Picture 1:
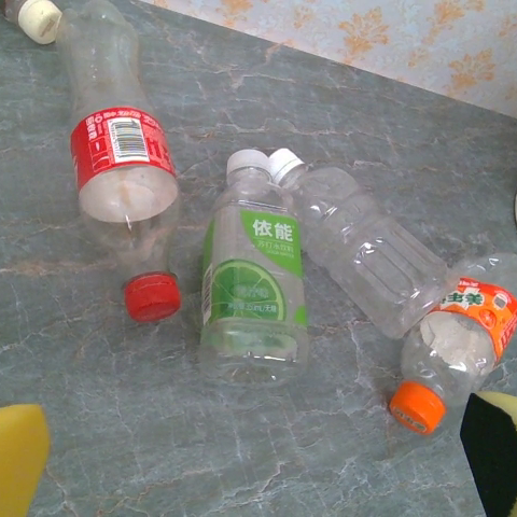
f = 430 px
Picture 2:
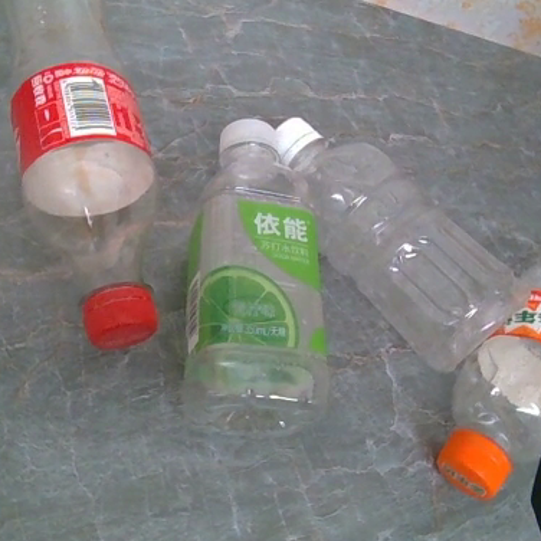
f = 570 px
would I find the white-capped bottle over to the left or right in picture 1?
right

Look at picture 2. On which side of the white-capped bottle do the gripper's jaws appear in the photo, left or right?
left

